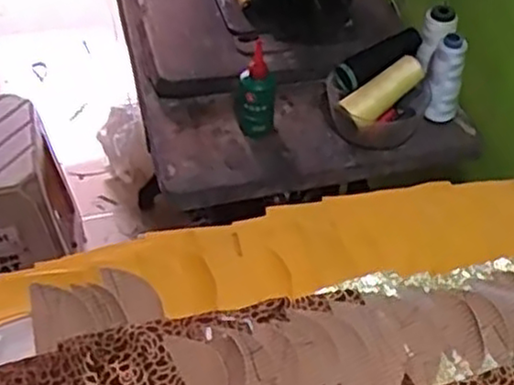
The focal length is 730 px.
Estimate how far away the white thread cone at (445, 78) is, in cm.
87.8
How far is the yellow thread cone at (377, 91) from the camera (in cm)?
86.1
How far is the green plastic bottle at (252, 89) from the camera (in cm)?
84.5
